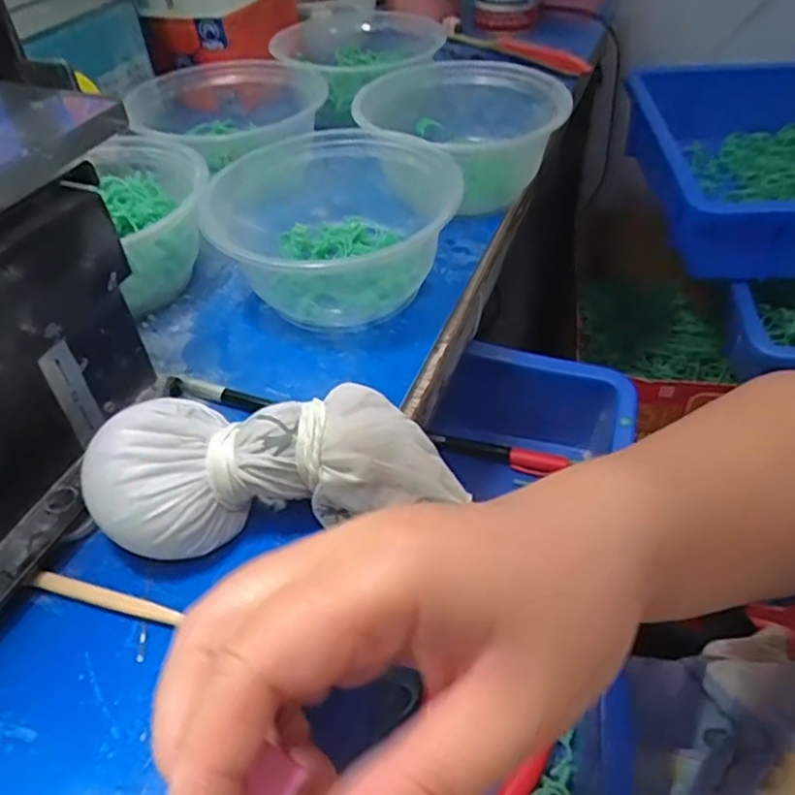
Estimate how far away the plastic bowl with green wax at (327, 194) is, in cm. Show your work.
Edge pixels: (199, 209), (458, 209)
True span ≈ 14.9 cm
Span in the image = 458 − 199 = 259 px
Focal length ≈ 660 px
Distance = focal length × true span ÷ span in the image = 660 × 14.9 ÷ 259 = 38.0 cm
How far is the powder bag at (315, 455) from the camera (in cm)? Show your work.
Edge pixels: (83, 502), (424, 432)
True span ≈ 13.8 cm
Span in the image = √((424 − 83)² + (502 − 432)²) = 348 px
Distance = focal length × true span ÷ span in the image = 660 × 13.8 ÷ 348 = 26.2 cm
